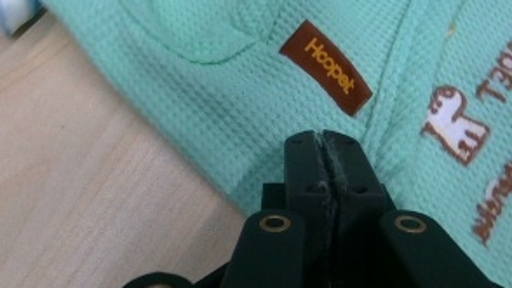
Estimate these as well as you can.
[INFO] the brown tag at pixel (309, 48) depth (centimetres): 12.2
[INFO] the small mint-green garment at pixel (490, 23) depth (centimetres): 13.5
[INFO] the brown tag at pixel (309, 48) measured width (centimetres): 1.3
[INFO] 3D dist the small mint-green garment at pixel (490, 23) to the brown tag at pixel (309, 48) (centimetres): 6.8
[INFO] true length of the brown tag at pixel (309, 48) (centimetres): 3.2
